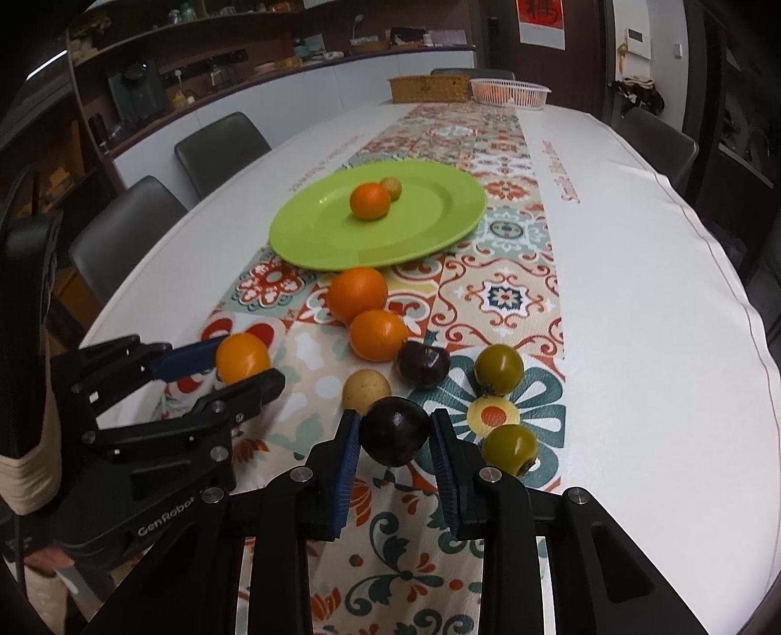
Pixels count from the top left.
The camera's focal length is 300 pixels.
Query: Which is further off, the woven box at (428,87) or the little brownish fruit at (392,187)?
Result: the woven box
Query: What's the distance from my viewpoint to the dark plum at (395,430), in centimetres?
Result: about 11.1 centimetres
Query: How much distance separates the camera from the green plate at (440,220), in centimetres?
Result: about 25.9 centimetres
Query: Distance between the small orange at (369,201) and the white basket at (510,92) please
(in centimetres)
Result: about 79.5 centimetres
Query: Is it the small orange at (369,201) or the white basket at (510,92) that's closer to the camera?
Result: the small orange
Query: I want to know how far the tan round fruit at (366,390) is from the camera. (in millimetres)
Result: about 149 millimetres
